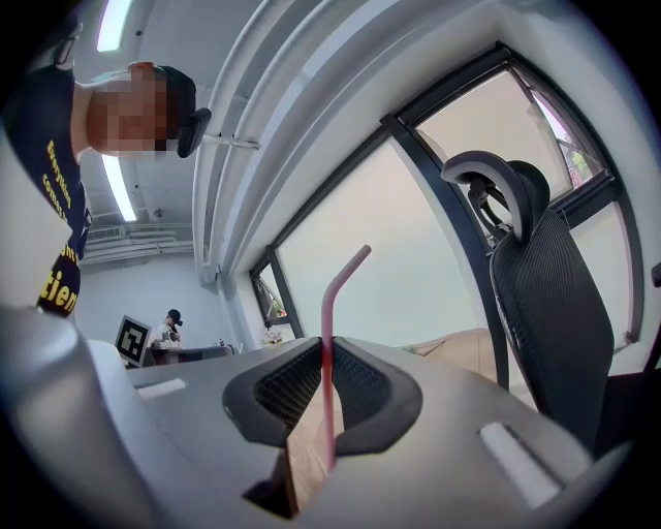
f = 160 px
Can you tell if the point at column 356, row 287 is closer to the camera than the point at column 210, row 332? True or false? -> true
Please give distance of the point at column 291, row 335 from the point at column 223, row 132. Use cm. -> 203.1 centimetres
Please give distance of the point at column 210, row 332 from the point at column 243, row 142. Use cm. -> 307.7 centimetres
Work out how far the point at column 210, row 324 is from the camera's viewpoint. Use cm. -> 237.4 centimetres
How far does the point at column 343, row 142 lie from the point of view of this shot (cm)? -> 78.6 centimetres
In this image, is the point at column 223, row 132 over 40 centimetres away from the camera? True or false? -> true
